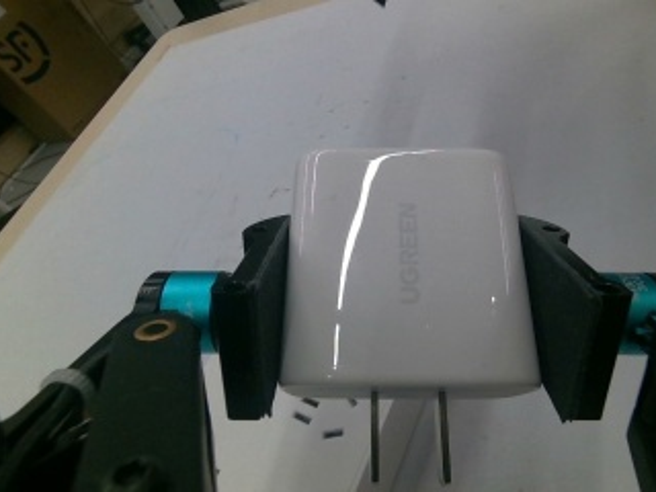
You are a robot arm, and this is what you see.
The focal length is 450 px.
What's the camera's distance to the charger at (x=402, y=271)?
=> 7.9 cm
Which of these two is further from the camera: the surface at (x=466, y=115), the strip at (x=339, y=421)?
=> the surface at (x=466, y=115)
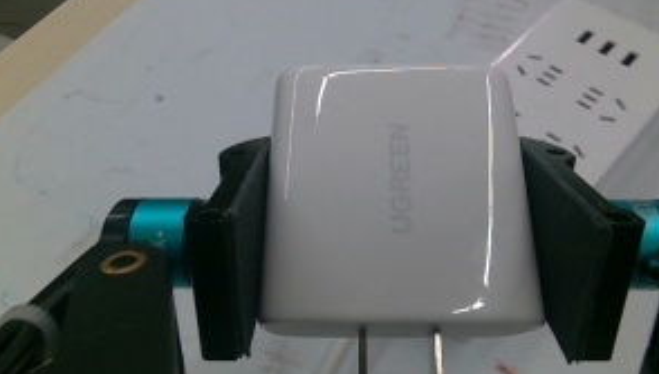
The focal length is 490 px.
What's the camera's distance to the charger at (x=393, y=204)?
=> 9.3 cm
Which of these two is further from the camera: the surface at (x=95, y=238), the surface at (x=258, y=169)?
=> the surface at (x=95, y=238)
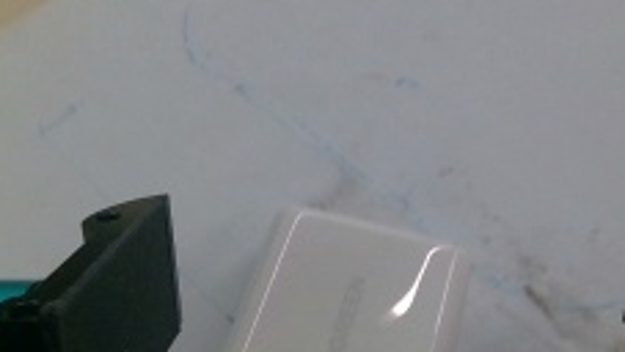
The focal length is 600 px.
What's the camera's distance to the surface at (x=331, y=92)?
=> 19.0 cm
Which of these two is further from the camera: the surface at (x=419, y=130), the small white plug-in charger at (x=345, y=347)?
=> the surface at (x=419, y=130)
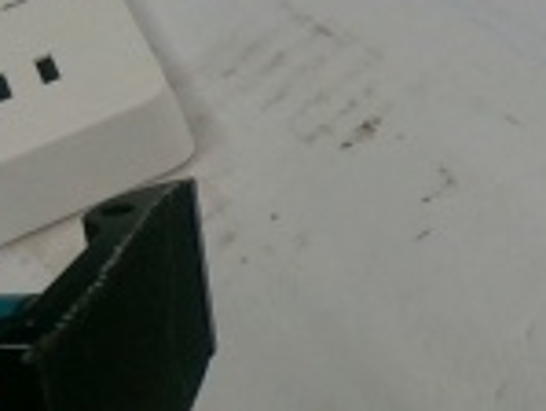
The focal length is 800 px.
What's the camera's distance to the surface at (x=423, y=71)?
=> 26.3 cm
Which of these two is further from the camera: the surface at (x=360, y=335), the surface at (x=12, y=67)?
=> the surface at (x=12, y=67)
